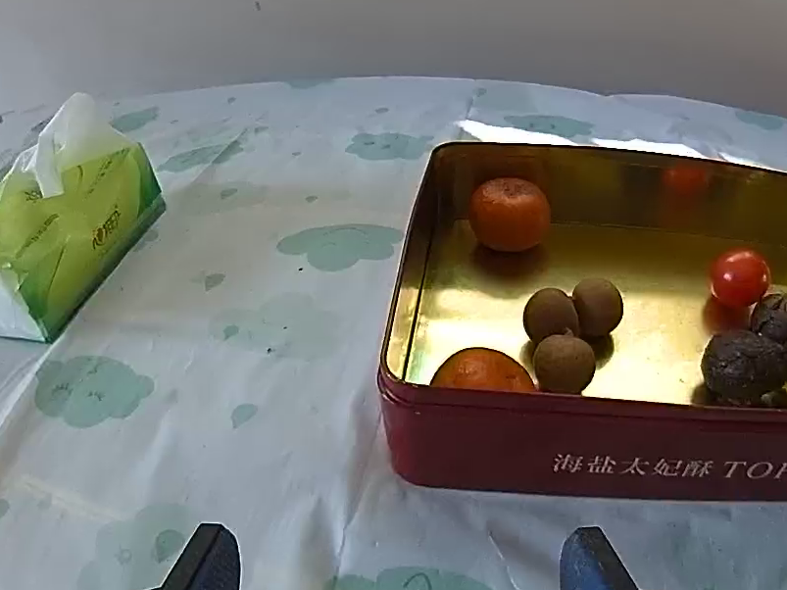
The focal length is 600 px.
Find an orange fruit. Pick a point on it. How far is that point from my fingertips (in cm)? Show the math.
Where the fingertips would meet: at (397, 532), depth ≈ 13.1 cm
Orange fruit: at (511, 215), depth ≈ 29.1 cm
Forward = object depth − fingertip depth = 29.1 − 13.1 = 16.0 cm
Right of the fingertips ≈ 5.6 cm
Down from the fingertips ≈ -11.5 cm
Straight-line distance = √(forward² + right² + down²) = √(16.0² + 5.6² + (-11.5)²) = 20.5 cm
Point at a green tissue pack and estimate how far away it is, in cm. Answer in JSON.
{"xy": [75, 201], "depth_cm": 30.2}
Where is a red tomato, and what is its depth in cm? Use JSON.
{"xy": [739, 276], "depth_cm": 25.3}
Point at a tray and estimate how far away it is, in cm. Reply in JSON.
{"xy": [641, 219], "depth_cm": 31.3}
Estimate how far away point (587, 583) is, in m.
0.10
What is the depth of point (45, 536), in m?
0.21
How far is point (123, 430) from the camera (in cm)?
24.5
